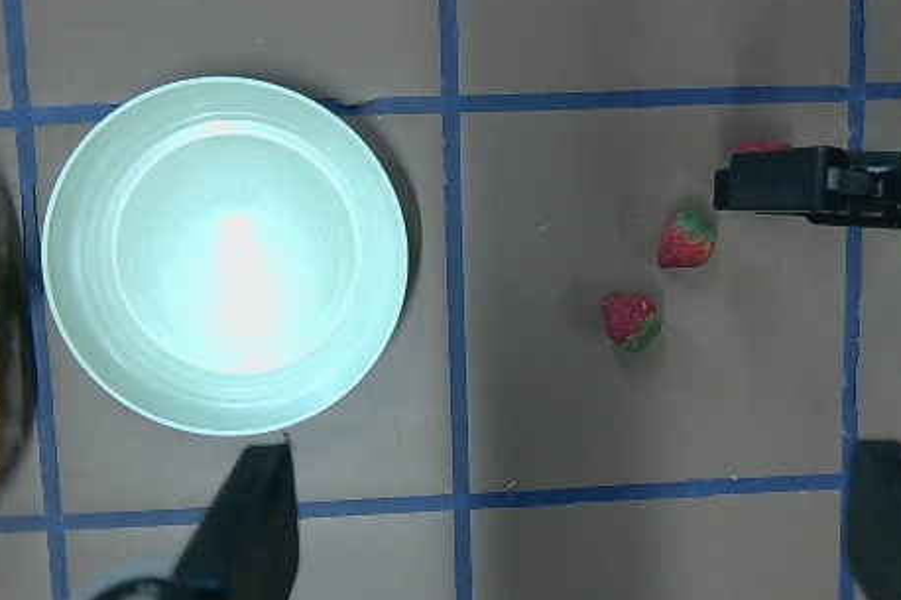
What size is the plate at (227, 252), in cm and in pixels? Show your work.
Actual span ≈ 19.4 cm
Opposite edges: (42, 255), (406, 255)
Apparent span = 406 − 42 = 364 px
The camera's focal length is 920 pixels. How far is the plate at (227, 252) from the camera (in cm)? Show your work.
Depth = focal length × actual span ÷ apparent span = 920 × 19.4 ÷ 364 = 49.0 cm
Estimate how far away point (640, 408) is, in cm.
55.1
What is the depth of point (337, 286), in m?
0.523
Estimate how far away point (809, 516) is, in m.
0.565
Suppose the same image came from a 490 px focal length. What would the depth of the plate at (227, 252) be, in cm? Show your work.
Depth = focal length × actual span ÷ apparent span = 490 × 19.4 ÷ 364 = 26.1 cm
